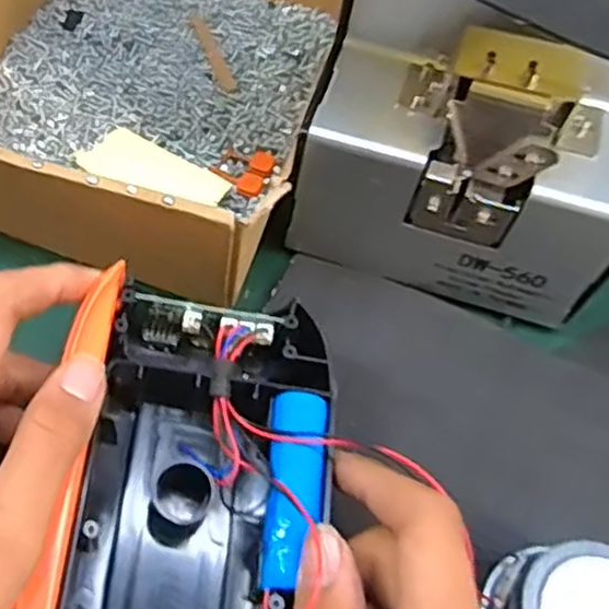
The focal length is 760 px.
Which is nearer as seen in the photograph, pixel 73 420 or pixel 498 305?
pixel 73 420

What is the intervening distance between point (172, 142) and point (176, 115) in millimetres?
19

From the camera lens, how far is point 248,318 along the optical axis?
11.05 inches

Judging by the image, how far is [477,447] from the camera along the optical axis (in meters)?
0.327

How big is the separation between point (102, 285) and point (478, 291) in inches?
6.45

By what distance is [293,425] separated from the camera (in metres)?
0.273

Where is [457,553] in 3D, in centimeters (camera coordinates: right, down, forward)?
(4.2, 7.1, 23.1)

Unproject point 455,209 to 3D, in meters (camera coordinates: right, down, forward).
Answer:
(0.056, -0.037, 0.311)

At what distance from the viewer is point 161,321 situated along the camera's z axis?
289mm

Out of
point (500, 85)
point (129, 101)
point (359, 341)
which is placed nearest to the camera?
point (500, 85)

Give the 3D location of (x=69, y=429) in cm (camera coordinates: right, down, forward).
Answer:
(-7.3, 3.9, 23.0)

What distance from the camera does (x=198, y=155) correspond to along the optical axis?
0.370 m

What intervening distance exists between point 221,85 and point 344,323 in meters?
0.145

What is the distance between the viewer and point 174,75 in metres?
0.397

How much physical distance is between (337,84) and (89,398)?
0.567 ft

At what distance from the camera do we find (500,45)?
0.961ft

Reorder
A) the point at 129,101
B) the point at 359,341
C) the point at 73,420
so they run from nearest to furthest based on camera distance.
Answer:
the point at 73,420 < the point at 359,341 < the point at 129,101

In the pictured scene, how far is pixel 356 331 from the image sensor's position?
1.142 ft

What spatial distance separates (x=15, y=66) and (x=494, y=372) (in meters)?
0.281

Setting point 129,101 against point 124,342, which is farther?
point 129,101

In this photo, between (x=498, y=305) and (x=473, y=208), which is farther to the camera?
(x=498, y=305)

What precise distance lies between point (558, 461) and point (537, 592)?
0.244 ft

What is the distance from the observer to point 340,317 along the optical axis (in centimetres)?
35.0
